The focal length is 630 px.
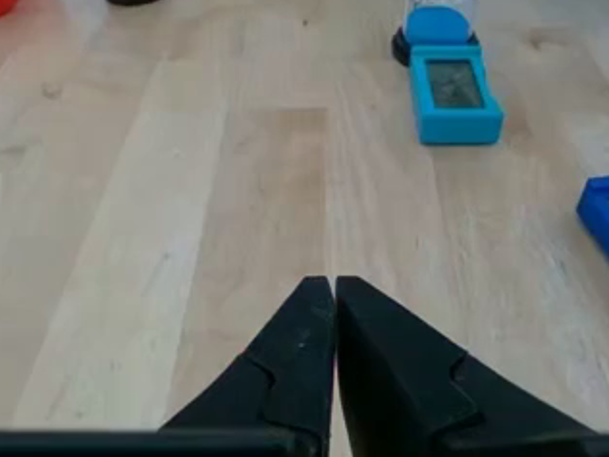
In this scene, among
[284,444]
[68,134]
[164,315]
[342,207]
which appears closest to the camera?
[284,444]

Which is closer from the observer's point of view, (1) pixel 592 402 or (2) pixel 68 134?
(1) pixel 592 402

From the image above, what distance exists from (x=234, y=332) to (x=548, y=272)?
0.369ft

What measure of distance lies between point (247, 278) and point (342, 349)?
139mm

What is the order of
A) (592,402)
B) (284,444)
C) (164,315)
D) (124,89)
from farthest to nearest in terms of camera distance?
(124,89)
(164,315)
(592,402)
(284,444)

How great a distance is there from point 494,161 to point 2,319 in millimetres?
206

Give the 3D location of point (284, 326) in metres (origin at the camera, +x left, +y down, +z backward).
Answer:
(0.003, 0.013, -0.084)

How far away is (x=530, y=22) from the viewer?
36.2 centimetres

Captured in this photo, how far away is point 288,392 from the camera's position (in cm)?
6.6

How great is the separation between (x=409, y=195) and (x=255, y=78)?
11.8 cm

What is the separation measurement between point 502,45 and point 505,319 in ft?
0.619

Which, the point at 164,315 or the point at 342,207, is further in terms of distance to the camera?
the point at 342,207

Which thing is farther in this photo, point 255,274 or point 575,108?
point 575,108

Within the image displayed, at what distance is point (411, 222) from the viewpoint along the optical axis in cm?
24.7

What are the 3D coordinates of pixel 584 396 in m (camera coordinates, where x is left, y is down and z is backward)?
(-0.083, 0.049, -0.192)

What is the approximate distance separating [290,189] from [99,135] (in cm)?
10.3

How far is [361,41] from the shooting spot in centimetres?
35.2

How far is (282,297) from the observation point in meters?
0.222

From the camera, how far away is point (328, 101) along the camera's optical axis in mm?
309

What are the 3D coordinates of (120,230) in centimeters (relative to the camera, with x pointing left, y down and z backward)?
(7.4, 0.1, -24.8)

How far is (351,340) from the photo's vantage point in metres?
0.088

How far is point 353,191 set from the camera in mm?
261

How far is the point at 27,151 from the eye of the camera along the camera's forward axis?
288 millimetres
